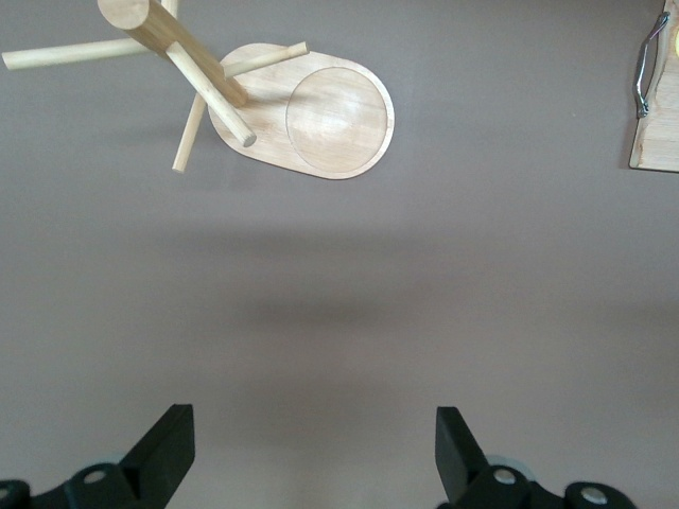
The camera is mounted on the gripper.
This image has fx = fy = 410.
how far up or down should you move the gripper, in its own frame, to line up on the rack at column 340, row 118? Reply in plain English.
The up/down offset of the rack at column 340, row 118 from the tool axis, in gripper coordinates, is 0.199 m up.
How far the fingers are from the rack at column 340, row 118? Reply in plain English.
From the end effector fingertips to the rack at column 340, row 118 it is 0.393 m.
